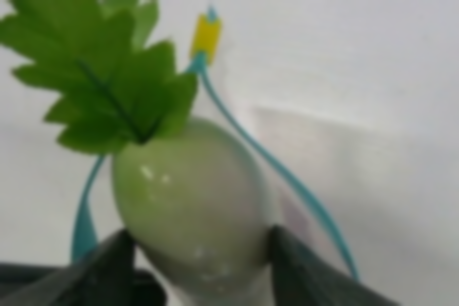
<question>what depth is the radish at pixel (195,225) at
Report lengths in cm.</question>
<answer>I'd estimate 12.8 centimeters.</answer>
